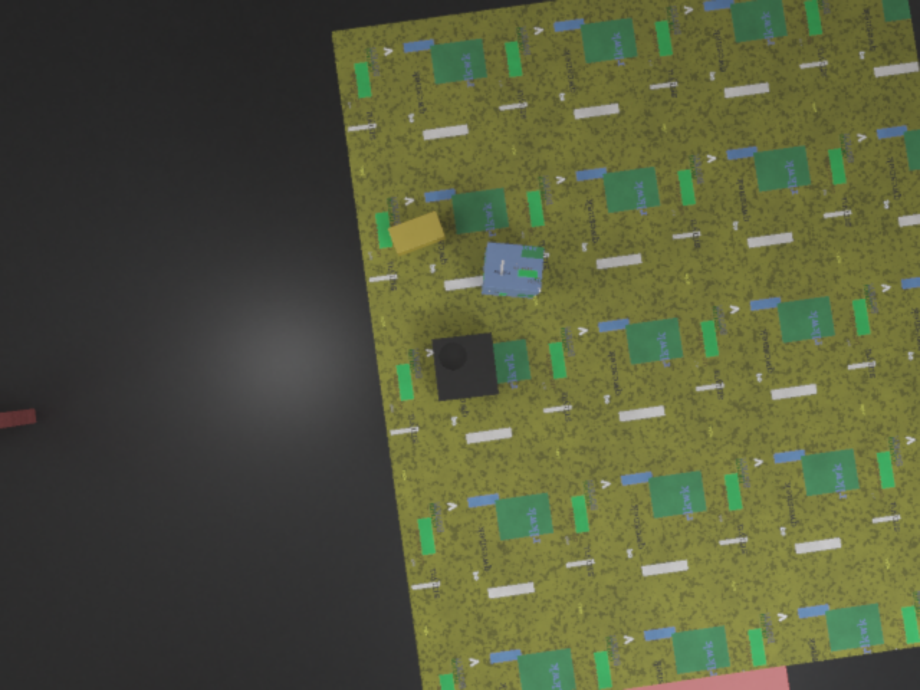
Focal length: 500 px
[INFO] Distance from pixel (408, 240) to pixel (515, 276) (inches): 8.2 in
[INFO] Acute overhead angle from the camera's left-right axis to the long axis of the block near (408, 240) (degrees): 21 deg
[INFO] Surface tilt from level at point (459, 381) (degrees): 0 deg
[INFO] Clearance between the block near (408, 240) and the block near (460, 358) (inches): 6.5 in
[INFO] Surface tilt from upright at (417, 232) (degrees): 90 deg
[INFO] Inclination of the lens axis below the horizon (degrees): 89 deg
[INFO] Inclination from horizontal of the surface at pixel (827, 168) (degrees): 0 deg
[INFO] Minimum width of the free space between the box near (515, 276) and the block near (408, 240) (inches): 3.1 in
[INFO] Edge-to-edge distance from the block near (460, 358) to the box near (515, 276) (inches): 2.8 in
